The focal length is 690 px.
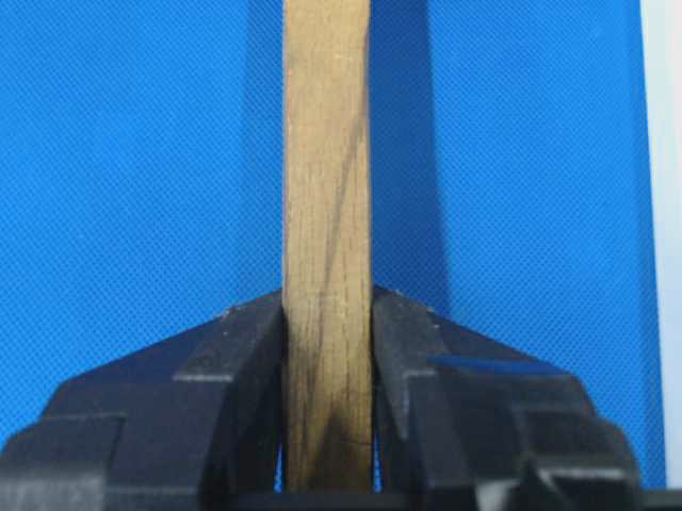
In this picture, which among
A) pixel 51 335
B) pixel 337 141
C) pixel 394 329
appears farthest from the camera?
pixel 51 335

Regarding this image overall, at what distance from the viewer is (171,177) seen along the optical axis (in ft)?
0.608

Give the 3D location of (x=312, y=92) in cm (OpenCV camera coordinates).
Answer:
(-0.5, -3.5, 14.1)

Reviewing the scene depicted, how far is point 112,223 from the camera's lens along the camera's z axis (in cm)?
18.2

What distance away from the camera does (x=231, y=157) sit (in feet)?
0.614

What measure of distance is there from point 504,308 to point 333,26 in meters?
0.087

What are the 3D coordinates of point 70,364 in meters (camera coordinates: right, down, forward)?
(-0.066, 0.025, 0.173)

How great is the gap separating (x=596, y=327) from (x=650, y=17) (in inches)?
3.79

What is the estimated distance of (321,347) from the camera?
134mm

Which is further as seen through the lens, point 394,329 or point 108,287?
point 108,287

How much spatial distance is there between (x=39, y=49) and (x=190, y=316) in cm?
8.7

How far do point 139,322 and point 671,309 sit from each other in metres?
0.140

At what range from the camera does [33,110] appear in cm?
18.8

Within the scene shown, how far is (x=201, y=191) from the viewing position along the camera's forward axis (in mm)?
185

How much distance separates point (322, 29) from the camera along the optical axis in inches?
5.63

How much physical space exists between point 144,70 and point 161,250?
5.2cm

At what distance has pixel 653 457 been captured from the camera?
17.8cm

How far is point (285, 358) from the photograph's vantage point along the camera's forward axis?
133 mm

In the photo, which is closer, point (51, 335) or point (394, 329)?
point (394, 329)

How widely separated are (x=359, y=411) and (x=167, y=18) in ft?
0.418

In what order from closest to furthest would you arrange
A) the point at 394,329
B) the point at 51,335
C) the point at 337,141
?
the point at 394,329
the point at 337,141
the point at 51,335

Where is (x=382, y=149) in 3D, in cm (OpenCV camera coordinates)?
(1.3, -3.2, 19.4)
